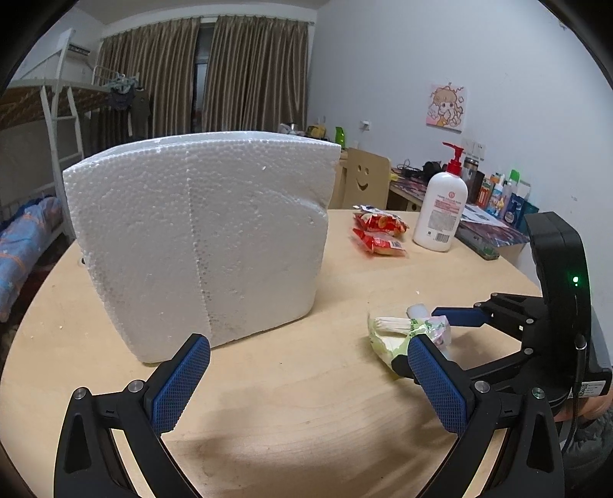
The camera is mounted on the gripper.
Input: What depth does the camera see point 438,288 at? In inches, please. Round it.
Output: 11 in.
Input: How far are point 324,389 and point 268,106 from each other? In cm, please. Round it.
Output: 353 cm.
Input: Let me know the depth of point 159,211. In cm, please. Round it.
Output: 10 cm.
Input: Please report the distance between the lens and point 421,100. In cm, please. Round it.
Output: 114 cm.
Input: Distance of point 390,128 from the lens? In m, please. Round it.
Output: 1.49 m.
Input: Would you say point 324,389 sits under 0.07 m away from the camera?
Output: Nope.
